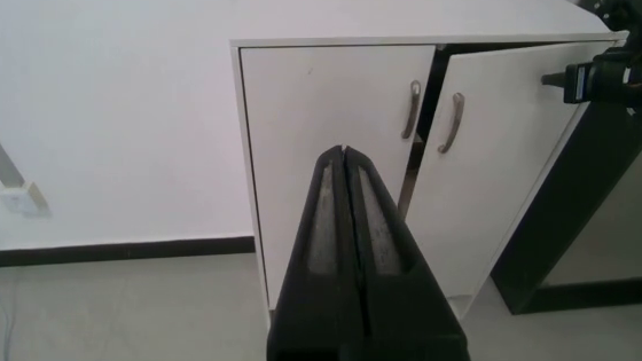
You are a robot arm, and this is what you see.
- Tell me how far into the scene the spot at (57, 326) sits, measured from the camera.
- 871 mm
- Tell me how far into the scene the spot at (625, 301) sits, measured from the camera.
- 1001 mm
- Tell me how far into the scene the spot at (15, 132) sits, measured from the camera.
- 703 mm
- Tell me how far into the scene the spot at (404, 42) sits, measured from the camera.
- 408 mm
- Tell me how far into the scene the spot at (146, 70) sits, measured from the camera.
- 651 mm
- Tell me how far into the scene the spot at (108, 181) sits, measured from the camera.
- 811 mm
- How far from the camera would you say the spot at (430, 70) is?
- 453 mm
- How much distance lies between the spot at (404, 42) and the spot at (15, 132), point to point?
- 740 mm
